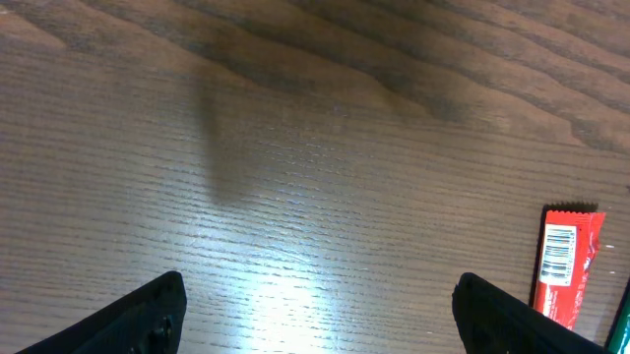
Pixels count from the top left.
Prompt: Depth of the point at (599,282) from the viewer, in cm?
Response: 18.8

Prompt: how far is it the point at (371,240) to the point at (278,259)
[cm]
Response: 4.9

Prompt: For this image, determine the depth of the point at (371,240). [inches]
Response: 6.5

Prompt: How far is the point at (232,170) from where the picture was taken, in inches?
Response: 5.9

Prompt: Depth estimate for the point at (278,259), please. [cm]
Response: 16.2

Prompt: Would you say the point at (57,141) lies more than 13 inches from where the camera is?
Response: no

